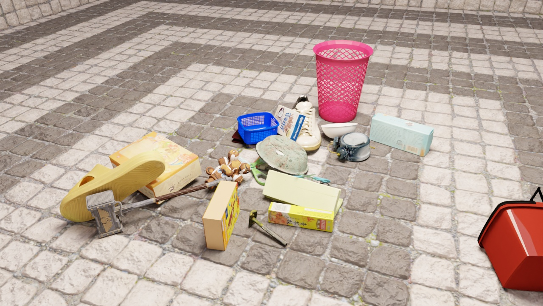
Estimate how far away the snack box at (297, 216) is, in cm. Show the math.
Edge pixels: (268, 211), (333, 222)
True size across the view ≈ 15.1 cm
Size in the image = sqrt((333 - 268)^2 + (222 - 211)^2) = 66 px
Focal length ≈ 390 px
Distance = focal length * true size / size in the image = 390 * 15.1 / 66 = 89.2 cm
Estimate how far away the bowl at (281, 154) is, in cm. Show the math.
Edge pixels: (255, 145), (308, 168)
True size across the view ≈ 15.4 cm
Size in the image = sqrt((308 - 255)^2 + (168 - 145)^2) = 58 px
Distance = focal length * true size / size in the image = 390 * 15.4 / 58 = 103.6 cm
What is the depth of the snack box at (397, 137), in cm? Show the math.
Edge pixels: (371, 125), (431, 143)
True size across the view ≈ 18.5 cm
Size in the image = sqrt((431 - 371)^2 + (143 - 125)^2) = 63 px
Distance = focal length * true size / size in the image = 390 * 18.5 / 63 = 114.5 cm
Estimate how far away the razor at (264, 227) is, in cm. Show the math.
Edge pixels: (250, 211), (285, 247)
True size across the view ≈ 11.0 cm
Size in the image = sqrt((285 - 250)^2 + (247 - 211)^2) = 50 px
Distance = focal length * true size / size in the image = 390 * 11.0 / 50 = 85.8 cm
